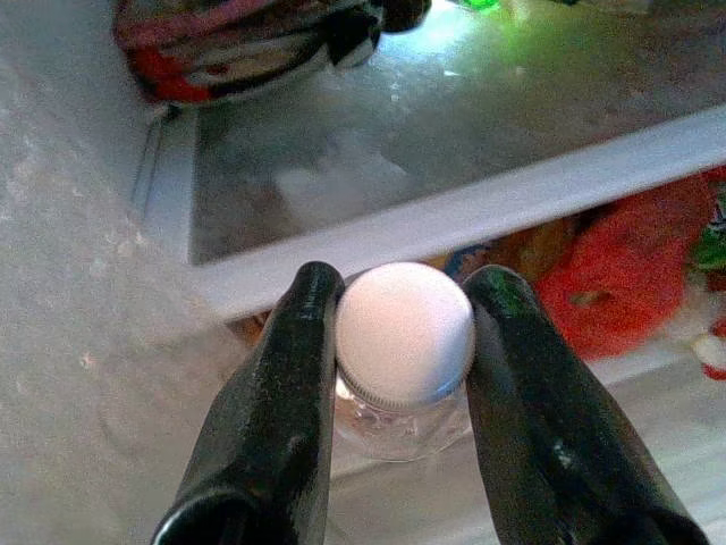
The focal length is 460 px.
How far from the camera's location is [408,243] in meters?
0.222

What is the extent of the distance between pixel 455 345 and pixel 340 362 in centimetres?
2.1

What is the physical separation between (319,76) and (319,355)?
36.4 cm

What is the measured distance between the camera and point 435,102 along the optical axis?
346 mm

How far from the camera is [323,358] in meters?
0.073

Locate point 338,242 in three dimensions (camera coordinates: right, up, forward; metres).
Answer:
(-0.014, 0.014, 0.226)

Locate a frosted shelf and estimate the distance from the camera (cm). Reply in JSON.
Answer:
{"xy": [478, 204], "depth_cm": 22.9}

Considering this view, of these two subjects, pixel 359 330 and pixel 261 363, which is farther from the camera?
pixel 359 330

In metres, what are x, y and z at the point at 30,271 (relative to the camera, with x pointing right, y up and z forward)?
(-0.087, 0.000, 0.119)

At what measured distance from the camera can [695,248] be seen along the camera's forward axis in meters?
0.340

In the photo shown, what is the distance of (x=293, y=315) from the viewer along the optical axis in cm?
8.0

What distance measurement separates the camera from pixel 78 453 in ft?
0.453

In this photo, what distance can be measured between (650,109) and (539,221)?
12.8 centimetres

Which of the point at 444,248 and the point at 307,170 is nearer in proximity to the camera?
the point at 444,248

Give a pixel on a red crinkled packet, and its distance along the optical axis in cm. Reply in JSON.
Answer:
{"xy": [619, 267], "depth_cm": 35.2}

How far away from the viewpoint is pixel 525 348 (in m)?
0.070

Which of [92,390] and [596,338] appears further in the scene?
[596,338]

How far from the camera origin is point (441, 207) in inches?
9.06

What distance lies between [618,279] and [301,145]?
0.261 m
